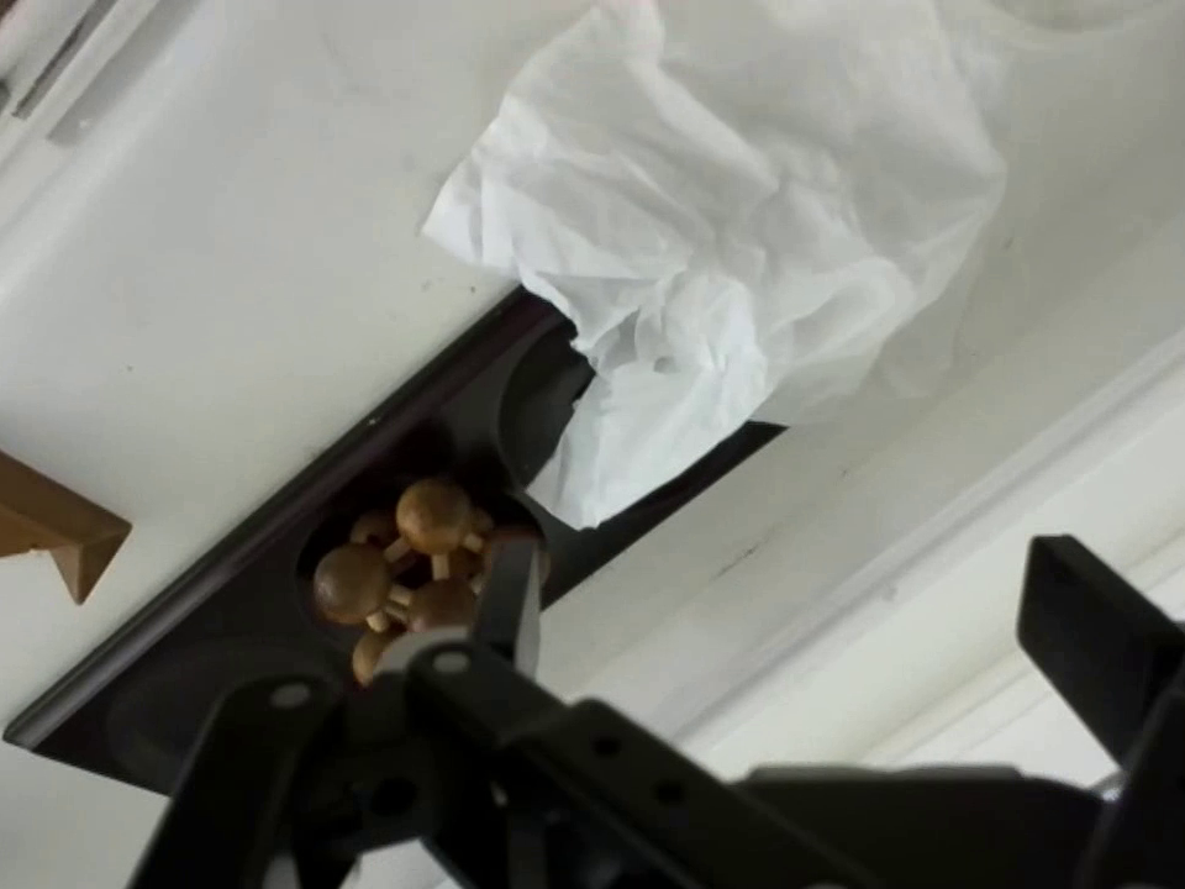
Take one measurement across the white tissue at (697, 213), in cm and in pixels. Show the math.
True size ≈ 14.4 cm
Endpoints: (538, 293), (965, 82)
Size in pixels = √((965 − 538)² + (293 − 82)²) = 476 px
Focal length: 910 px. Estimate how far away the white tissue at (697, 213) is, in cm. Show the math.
Depth = focal length × true size ÷ size in pixels = 910 × 14.4 ÷ 476 = 27.5 cm
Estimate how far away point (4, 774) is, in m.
0.35
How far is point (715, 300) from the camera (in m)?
0.26
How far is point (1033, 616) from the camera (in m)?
0.16
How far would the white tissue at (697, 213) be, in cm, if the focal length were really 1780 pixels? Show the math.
Depth = focal length × true size ÷ size in pixels = 1780 × 14.4 ÷ 476 = 53.8 cm
